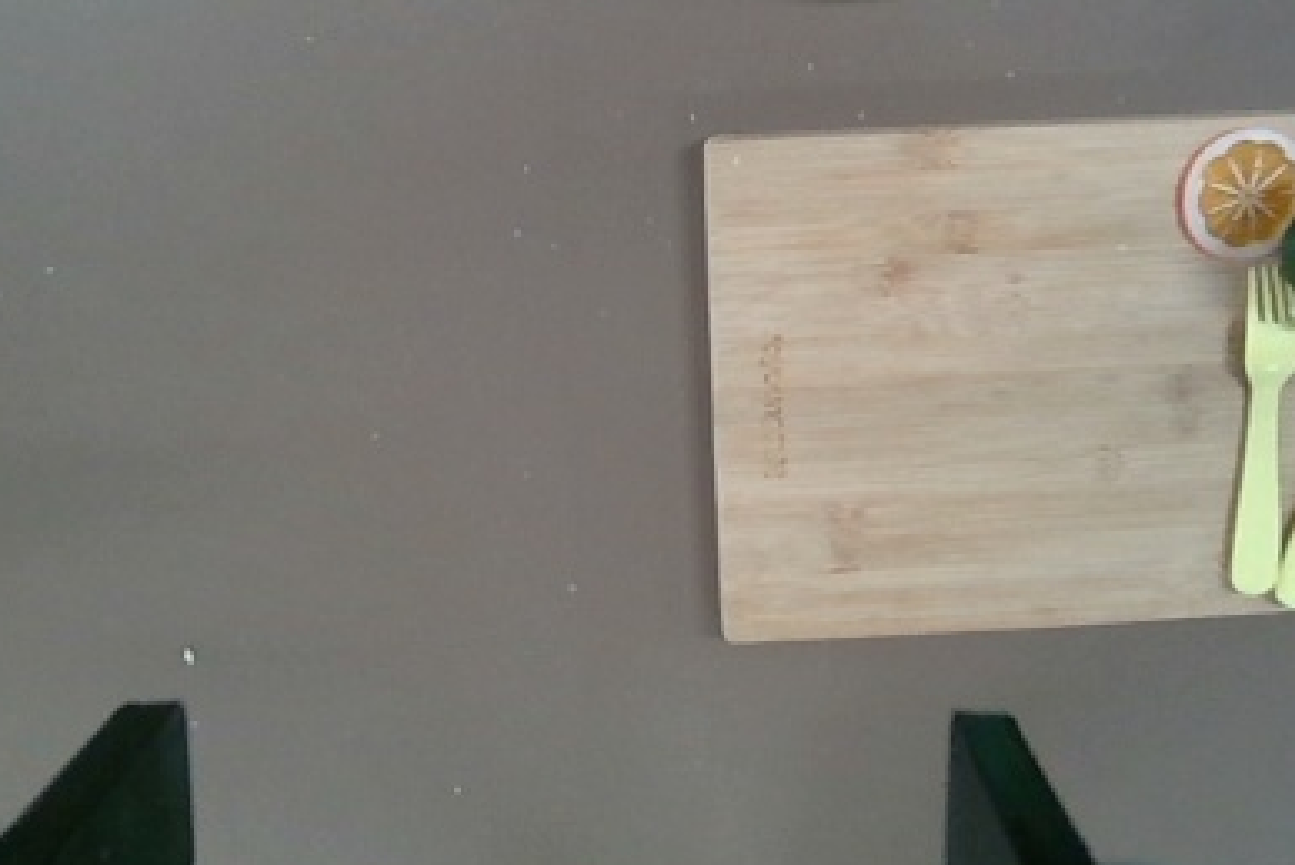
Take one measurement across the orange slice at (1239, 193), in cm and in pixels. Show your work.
Real span ≈ 5.9 cm
Edge pixels: (1205, 252), (1277, 131)
Apparent span = sqrt((1277 - 1205)^2 + (252 - 131)^2) = 141 px
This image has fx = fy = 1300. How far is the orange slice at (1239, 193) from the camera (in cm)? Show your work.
Depth = focal length * real span / apparent span = 1300 * 5.9 / 141 = 54.4 cm
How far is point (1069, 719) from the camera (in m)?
0.633
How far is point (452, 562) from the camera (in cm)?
61.0
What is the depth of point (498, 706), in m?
0.628
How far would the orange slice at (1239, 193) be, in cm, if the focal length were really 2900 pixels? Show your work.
Depth = focal length * real span / apparent span = 2900 * 5.9 / 141 = 121.3 cm
